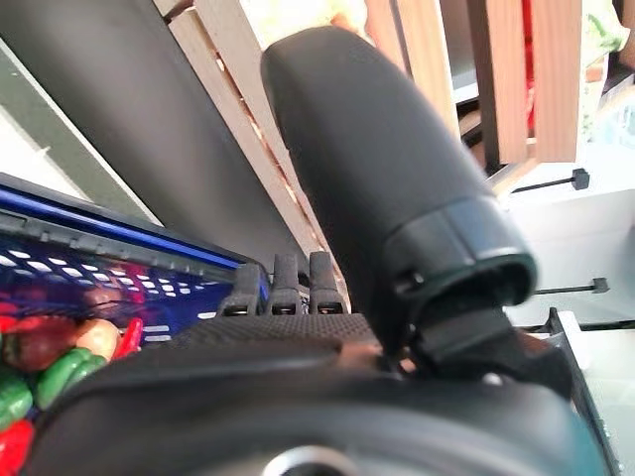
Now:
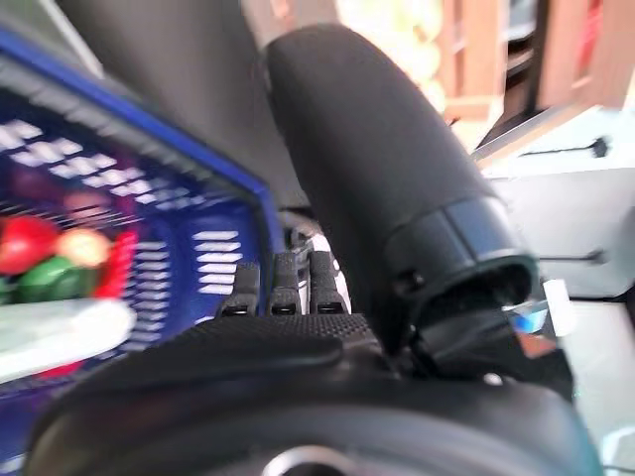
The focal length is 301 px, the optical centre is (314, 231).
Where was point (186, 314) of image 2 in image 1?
hidden
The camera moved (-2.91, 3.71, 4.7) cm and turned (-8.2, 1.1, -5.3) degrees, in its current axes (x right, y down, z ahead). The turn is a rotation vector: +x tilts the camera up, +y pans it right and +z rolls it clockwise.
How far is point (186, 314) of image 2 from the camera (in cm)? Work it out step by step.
Same point in image 1: hidden, so can't triangulate
Depth ≈ 39.7 cm
